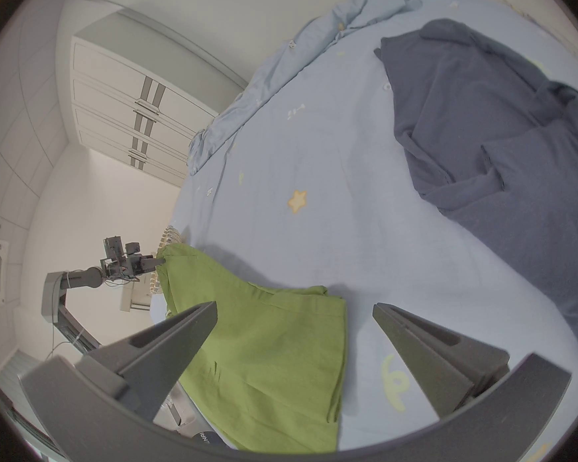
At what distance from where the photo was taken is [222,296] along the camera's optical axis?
23.3 cm

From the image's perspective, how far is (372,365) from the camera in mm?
113

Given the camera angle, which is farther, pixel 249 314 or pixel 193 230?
pixel 193 230

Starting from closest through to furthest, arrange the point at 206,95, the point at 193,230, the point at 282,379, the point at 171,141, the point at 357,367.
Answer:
the point at 357,367, the point at 282,379, the point at 193,230, the point at 206,95, the point at 171,141

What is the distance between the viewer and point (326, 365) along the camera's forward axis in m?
0.132

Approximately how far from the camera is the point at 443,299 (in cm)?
9.5

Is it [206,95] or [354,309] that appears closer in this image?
[354,309]

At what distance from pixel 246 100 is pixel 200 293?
663 millimetres

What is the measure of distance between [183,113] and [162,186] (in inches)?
55.59

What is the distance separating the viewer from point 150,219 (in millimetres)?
2355

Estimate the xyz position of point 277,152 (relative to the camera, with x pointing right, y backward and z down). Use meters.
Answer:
(-0.023, -0.318, -0.155)

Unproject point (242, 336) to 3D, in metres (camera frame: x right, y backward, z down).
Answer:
(-0.056, -0.187, 0.128)

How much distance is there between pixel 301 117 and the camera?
301mm

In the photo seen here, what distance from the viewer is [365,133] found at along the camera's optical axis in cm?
18.7

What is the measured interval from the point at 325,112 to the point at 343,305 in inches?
11.61

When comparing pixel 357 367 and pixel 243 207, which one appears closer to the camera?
pixel 357 367

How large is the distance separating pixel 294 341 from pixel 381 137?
0.246m

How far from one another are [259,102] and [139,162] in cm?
208.8

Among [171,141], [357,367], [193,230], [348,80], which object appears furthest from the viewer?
[171,141]

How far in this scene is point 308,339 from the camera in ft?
0.496

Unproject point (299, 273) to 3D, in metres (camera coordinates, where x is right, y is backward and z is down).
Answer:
(0.012, -0.196, 0.049)

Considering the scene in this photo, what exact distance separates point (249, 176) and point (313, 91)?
0.239 meters

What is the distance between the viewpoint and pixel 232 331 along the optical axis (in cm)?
19.9
